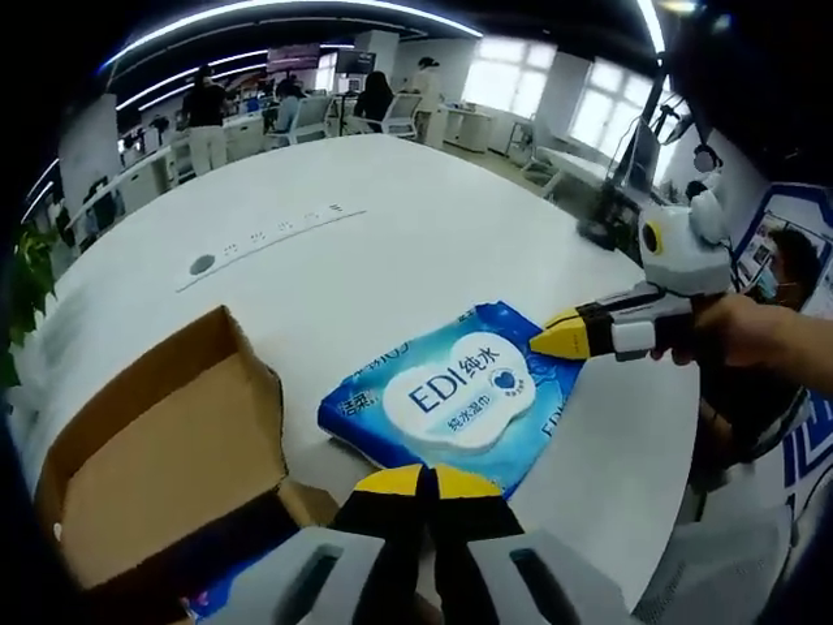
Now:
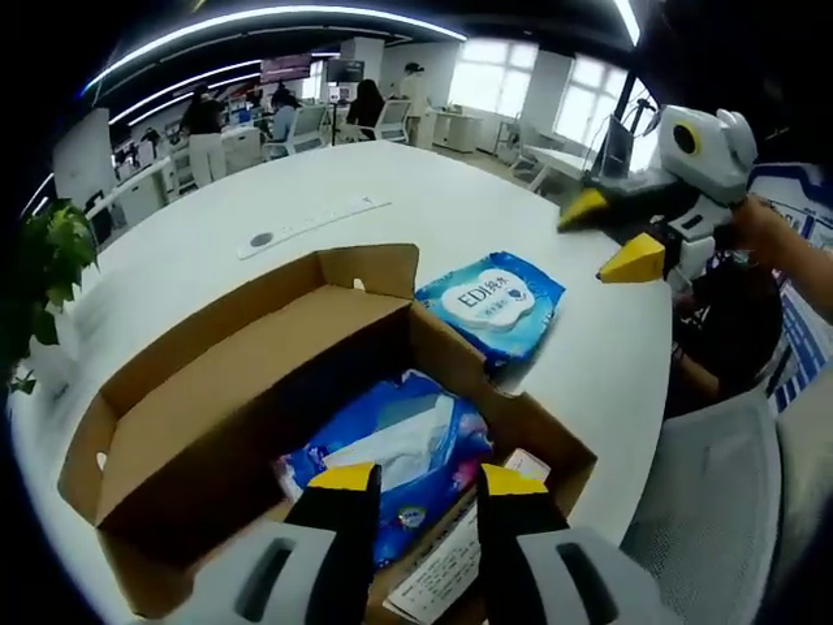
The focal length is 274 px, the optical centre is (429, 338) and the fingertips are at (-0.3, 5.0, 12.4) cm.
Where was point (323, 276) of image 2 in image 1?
[232, 339]
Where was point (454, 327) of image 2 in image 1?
[395, 453]
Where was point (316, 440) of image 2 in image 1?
[211, 593]
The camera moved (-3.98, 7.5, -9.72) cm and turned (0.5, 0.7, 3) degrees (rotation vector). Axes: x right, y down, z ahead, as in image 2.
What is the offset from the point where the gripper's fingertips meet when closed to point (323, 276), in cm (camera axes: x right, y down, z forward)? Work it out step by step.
In image 1: (232, 339)
Lens distortion: too large to triangulate
Estimated depth: about 27.4 cm
Right of the camera: about -11.5 cm
Down from the camera: about -6.7 cm
Offset = (right, down, depth) - fingertips = (-11.5, -6.7, 27.4) - (-0.3, 5.0, 12.4) = (-11.2, -11.7, 15.0) cm
Would closing now pinch that exact spot? no
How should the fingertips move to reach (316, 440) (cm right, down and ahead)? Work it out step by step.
In image 1: (211, 593)
Lens distortion: too large to triangulate
Estimated depth: about 14.4 cm
Right of the camera: about -6.7 cm
Down from the camera: about 6.0 cm
Offset = (right, down, depth) - fingertips = (-6.7, 6.0, 14.4) - (-0.3, 5.0, 12.4) = (-6.4, 1.0, 2.0) cm
Would closing now pinch that exact spot? no
